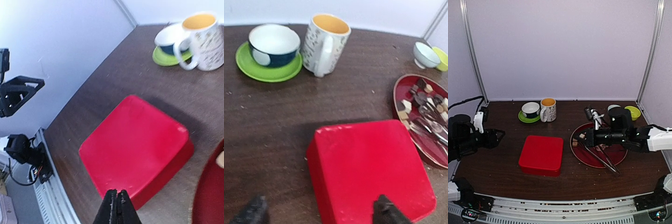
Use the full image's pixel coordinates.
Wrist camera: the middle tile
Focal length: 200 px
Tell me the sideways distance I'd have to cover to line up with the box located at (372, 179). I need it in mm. Right: 76 millimeters
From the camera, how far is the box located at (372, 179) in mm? 264 millimeters
